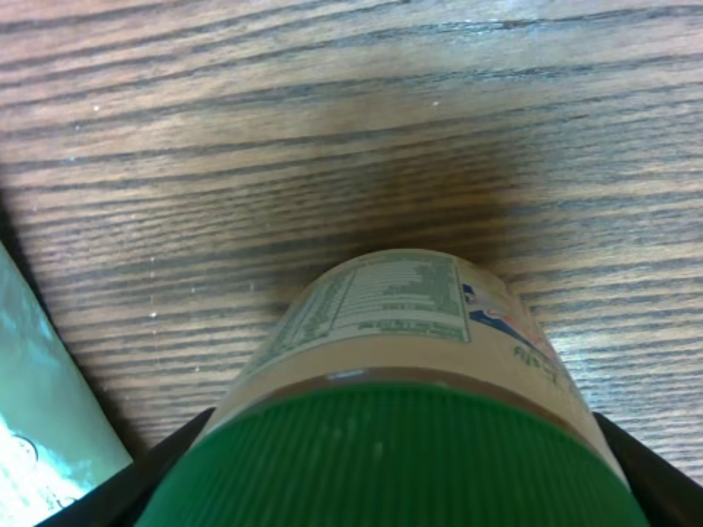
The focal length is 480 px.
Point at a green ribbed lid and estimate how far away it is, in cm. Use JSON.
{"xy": [363, 454], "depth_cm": 5.3}
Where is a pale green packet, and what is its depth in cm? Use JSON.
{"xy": [34, 445], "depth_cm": 10.8}
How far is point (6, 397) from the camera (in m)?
0.105
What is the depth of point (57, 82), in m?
0.106
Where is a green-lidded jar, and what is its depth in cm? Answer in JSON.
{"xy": [403, 417], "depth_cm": 5.7}
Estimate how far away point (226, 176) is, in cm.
11.0
